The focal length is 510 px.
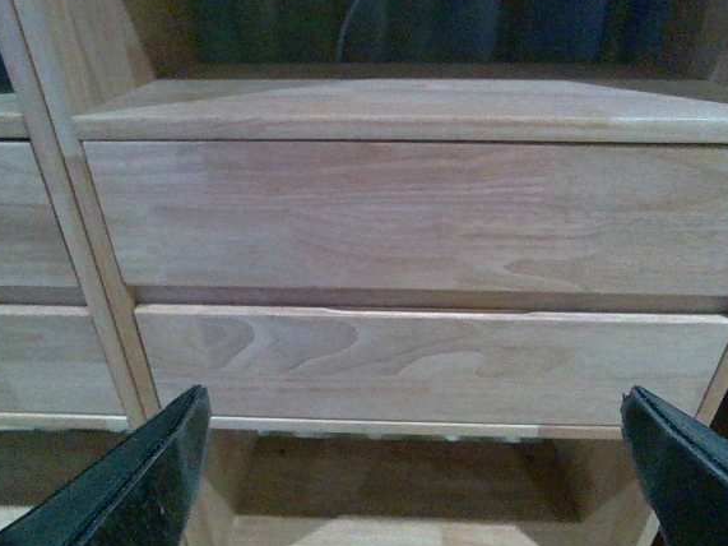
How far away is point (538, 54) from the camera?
734mm

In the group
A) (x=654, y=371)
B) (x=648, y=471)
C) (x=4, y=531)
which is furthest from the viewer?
(x=654, y=371)

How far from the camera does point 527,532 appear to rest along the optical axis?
0.824 m

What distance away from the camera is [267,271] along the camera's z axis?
44.4cm

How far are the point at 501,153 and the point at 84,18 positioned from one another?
1.119 ft

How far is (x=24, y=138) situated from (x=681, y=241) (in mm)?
532

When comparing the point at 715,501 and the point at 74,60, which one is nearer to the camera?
the point at 715,501

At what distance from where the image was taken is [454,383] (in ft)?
1.640

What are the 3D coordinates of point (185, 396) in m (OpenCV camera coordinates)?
(-0.033, 0.023, 0.094)

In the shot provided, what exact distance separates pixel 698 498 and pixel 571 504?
92.7 cm

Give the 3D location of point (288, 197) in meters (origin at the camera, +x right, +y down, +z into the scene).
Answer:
(-0.060, -0.060, 0.407)

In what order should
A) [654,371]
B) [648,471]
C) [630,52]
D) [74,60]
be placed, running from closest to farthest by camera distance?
[648,471], [74,60], [654,371], [630,52]

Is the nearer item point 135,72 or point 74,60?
point 74,60

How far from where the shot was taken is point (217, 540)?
0.768m

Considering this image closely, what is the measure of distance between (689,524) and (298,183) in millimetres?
355

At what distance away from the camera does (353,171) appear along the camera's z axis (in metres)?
0.393

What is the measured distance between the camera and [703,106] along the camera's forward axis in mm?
402

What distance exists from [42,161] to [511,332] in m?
0.417

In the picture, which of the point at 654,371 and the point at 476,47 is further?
the point at 476,47

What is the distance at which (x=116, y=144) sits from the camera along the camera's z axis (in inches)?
15.45

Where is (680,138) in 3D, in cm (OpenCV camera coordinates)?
(23.2, -9.9, 36.9)

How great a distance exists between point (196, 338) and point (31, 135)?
215 mm

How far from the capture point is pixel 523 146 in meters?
0.378
